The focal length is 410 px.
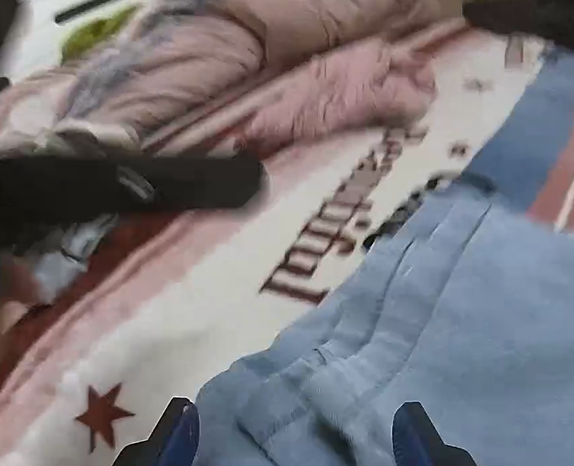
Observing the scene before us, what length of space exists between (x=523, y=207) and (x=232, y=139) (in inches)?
16.32

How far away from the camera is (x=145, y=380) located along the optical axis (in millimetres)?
250

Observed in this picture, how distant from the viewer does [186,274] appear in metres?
0.337

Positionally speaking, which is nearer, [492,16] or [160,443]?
[160,443]

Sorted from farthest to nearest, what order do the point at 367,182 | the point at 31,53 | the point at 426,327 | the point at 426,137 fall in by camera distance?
1. the point at 31,53
2. the point at 426,137
3. the point at 367,182
4. the point at 426,327

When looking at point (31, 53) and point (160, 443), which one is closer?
point (160, 443)

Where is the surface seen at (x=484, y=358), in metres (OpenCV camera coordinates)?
(0.074, 0.045, 0.136)

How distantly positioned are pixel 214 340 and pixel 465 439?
0.185m

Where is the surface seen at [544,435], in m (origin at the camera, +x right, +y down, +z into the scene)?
(0.087, 0.064, 0.105)

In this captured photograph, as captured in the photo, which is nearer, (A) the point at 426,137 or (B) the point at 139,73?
(A) the point at 426,137

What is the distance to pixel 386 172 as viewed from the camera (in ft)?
1.292

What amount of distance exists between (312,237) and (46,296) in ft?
0.870

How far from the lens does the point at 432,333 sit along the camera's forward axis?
153 mm

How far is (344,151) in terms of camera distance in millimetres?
453

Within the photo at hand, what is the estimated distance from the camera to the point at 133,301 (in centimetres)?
32.5

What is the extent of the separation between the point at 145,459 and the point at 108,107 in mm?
868

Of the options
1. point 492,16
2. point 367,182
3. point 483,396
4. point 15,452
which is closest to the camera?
point 483,396

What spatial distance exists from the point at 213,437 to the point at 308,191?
28.5 centimetres

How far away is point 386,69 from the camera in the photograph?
0.511 metres

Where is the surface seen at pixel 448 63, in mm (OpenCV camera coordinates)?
(287, -321, 667)

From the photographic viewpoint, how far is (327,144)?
48.0cm

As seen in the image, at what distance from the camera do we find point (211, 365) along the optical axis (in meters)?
0.249

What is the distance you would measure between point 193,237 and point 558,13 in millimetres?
884
